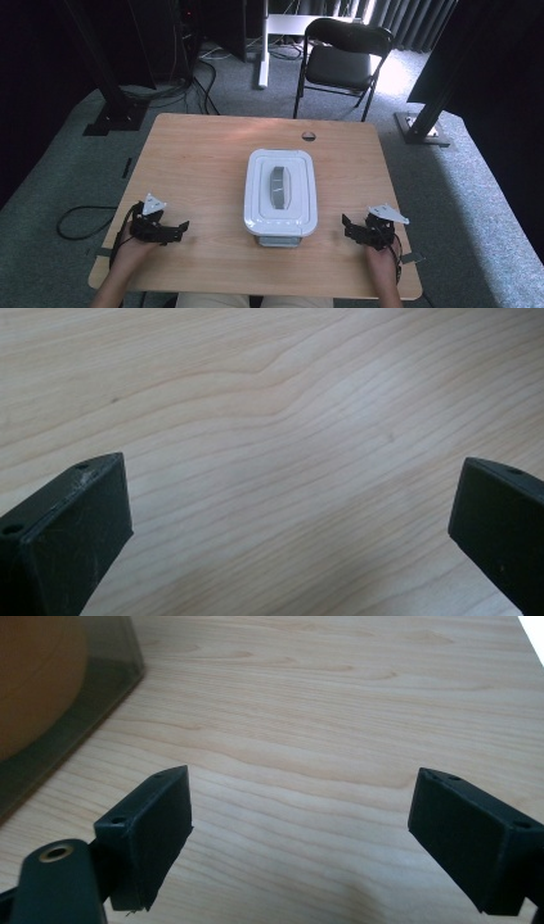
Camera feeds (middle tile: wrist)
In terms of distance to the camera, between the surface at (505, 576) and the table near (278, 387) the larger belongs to the table near (278, 387).
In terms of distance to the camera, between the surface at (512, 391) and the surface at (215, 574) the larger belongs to the surface at (512, 391).
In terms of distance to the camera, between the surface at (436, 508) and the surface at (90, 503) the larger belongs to the surface at (436, 508).
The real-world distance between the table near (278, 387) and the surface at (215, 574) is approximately 0.09 m.
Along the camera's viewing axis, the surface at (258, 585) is 0.12 m out.
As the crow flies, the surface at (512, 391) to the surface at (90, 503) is 0.18 m.
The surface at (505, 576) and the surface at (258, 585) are 0.07 m apart.
